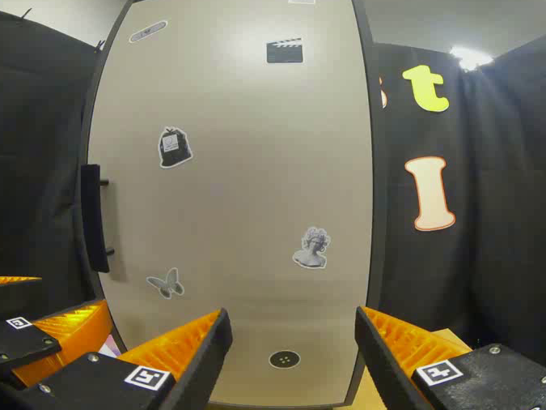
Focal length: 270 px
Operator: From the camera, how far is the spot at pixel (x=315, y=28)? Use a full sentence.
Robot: The range from the camera to the spot at pixel (x=315, y=28) is 10.5 in.
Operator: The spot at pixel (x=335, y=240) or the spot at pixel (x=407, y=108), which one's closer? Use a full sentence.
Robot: Looking at the spot at pixel (x=407, y=108) and the spot at pixel (x=335, y=240), the camera sits closer to the spot at pixel (x=335, y=240).
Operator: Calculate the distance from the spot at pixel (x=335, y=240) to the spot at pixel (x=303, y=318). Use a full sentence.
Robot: As the crow flies, the spot at pixel (x=335, y=240) to the spot at pixel (x=303, y=318) is 4.9 in.
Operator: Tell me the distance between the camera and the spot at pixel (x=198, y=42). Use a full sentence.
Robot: In this image, the depth of the spot at pixel (x=198, y=42) is roughly 10.9 in.
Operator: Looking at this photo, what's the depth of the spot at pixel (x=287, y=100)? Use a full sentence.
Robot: The distance from the camera to the spot at pixel (x=287, y=100) is 10.9 in.
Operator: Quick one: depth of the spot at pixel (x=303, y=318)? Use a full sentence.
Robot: Along the camera's viewing axis, the spot at pixel (x=303, y=318) is 12.0 in out.
